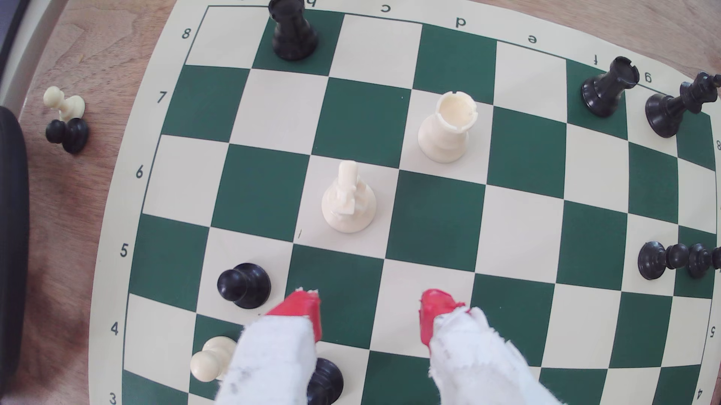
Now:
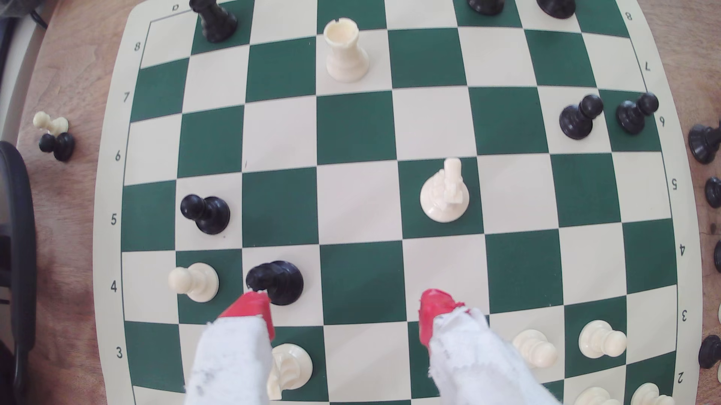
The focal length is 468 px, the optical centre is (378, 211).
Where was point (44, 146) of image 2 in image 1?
[52, 135]
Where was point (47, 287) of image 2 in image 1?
[35, 295]
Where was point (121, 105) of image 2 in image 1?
[153, 106]
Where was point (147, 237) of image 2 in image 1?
[163, 286]
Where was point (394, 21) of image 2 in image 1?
[501, 96]
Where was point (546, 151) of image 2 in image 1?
[619, 286]
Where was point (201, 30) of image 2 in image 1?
[271, 38]
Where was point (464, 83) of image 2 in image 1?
[561, 196]
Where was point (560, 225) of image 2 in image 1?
[610, 363]
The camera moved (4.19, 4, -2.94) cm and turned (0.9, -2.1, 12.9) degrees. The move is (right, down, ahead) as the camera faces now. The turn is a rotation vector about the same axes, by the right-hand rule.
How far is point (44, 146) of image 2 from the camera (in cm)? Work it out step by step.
Same point in image 1: (52, 135)
Lens distortion: too large to triangulate
Estimated depth ≈ 19.5 cm
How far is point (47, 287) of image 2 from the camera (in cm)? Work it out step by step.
Same point in image 1: (35, 295)
Lens distortion: too large to triangulate
Estimated depth ≈ 20.8 cm
